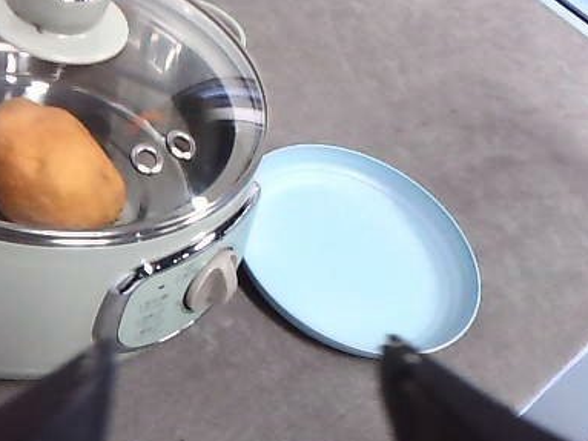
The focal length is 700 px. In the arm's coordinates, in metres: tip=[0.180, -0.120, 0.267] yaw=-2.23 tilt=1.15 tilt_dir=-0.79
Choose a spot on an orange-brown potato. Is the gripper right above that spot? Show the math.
Orange-brown potato: at (49, 166)
Where the gripper would land: below the picture
Error right in the picture ≈ -0.064 m
Error up in the picture ≈ 0.205 m
Picture right, in the arm's axes = (cos(yaw), sin(yaw)) = (cos(-2.23), sin(-2.23)) = (-0.612, -0.790)
Picture up, in the arm's axes = (-sin(yaw), cos(yaw)) = (0.790, -0.612)
Move = error right * picture right + error up * picture up = -0.064 * (-0.612, -0.790) + 0.205 * (0.790, -0.612) = (0.201, -0.075) m
Target = tip + move = (0.180, -0.120) + (0.201, -0.075) = (0.381, -0.195) m
Distance to move = sqrt(0.201^2 + (-0.075)^2) = 0.215 m
Lined up (within 0.02 m)? 0.215 >= 0.02, so no
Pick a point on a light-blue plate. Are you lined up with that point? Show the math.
Light-blue plate: at (361, 248)
Where the gripper would land: below the picture
Error right in the picture ≈ 0.164 m
Error up in the picture ≈ 0.289 m
Picture right, in the arm's axes = (cos(yaw), sin(yaw)) = (cos(-2.23), sin(-2.23)) = (-0.612, -0.790)
Picture up, in the arm's axes = (-sin(yaw), cos(yaw)) = (0.790, -0.612)
Move = error right * picture right + error up * picture up = 0.164 * (-0.612, -0.790) + 0.289 * (0.790, -0.612) = (0.128, -0.306) m
Target = tip + move = (0.180, -0.120) + (0.128, -0.306) = (0.308, -0.426) m
Distance to move = sqrt(0.128^2 + (-0.306)^2) = 0.332 m
Lined up (within 0.02 m)? 0.332 >= 0.02, so no
